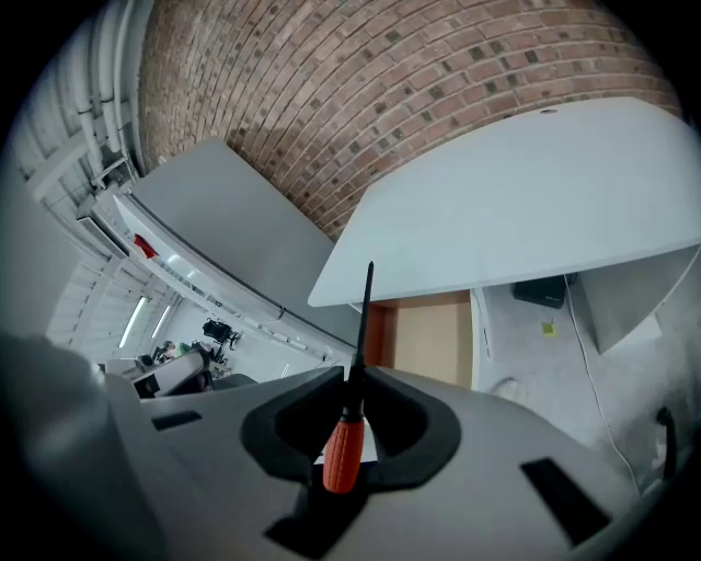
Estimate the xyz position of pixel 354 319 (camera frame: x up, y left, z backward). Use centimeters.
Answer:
(-20.9, -0.8, -97.8)

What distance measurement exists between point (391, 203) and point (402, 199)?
0.038 m

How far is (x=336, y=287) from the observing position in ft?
1.140

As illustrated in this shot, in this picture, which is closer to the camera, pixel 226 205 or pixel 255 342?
pixel 226 205

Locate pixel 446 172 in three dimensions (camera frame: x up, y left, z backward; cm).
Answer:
(27.2, -22.6, -32.3)

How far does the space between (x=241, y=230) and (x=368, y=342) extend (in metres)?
0.657

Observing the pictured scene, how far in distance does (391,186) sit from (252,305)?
67.8 cm

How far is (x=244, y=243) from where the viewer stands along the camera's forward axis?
1.968ft

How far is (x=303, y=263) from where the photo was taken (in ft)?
2.616

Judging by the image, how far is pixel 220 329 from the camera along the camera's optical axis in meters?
3.716

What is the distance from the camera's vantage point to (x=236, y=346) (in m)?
3.683

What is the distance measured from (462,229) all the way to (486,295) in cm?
14.9

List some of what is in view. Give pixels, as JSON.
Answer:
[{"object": "screwdriver", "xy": [342, 449]}, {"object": "cable", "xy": [593, 384]}, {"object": "brick wall", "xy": [383, 99]}]

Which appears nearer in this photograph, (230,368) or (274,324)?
(274,324)

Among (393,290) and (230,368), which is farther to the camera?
(230,368)

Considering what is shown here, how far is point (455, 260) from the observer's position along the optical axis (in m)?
0.190

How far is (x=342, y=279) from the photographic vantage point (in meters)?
0.351

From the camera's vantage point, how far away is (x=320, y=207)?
0.857 m
